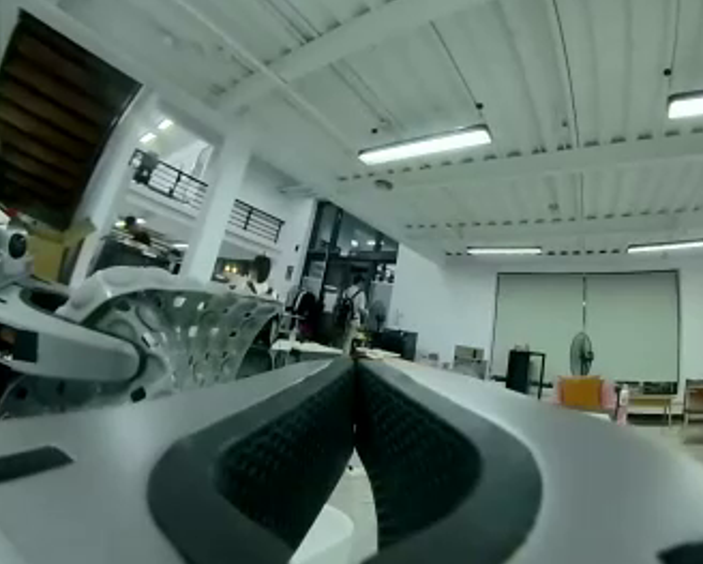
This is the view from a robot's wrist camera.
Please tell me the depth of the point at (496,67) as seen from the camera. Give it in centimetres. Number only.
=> 172.6
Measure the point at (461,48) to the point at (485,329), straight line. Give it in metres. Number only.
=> 4.923
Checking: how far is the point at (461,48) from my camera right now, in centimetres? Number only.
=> 163.7
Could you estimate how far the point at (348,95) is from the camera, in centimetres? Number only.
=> 233.0
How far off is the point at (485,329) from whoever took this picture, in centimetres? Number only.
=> 562.8
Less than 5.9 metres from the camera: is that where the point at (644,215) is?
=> Yes.
